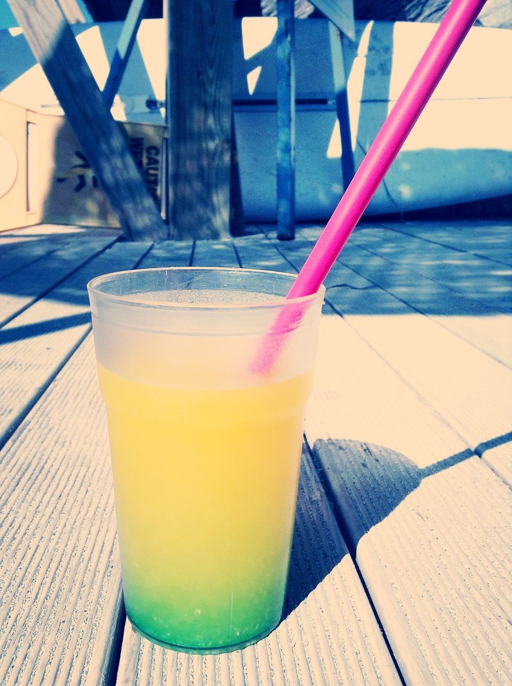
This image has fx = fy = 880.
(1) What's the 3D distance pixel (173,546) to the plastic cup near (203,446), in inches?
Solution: 1.5 in
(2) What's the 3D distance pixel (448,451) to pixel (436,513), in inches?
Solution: 1.3 in
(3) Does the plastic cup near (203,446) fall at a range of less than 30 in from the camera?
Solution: yes
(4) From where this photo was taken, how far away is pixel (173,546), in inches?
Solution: 12.2 in
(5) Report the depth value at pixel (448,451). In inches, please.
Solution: 14.4 in
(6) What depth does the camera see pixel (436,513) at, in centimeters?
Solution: 34.4 cm
